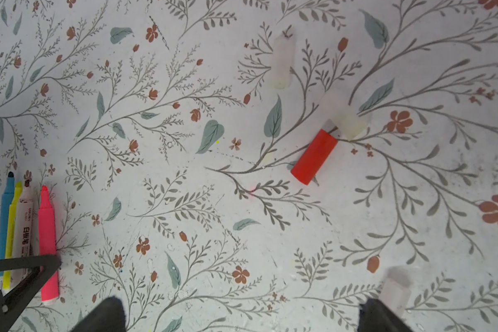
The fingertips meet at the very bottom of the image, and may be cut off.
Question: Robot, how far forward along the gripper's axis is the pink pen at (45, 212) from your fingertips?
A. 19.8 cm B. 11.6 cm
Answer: A

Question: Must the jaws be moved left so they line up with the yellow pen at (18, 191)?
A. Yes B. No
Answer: A

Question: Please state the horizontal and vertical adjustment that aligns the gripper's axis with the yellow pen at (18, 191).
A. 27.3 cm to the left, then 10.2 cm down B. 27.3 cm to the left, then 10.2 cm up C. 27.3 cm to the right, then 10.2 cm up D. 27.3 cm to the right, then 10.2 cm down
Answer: A

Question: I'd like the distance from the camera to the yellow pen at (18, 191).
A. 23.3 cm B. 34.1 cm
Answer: B

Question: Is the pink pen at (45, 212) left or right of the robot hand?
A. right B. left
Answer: B

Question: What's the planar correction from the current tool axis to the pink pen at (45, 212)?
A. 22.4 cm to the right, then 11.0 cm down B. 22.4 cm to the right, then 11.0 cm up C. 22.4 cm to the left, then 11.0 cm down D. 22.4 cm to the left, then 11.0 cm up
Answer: C

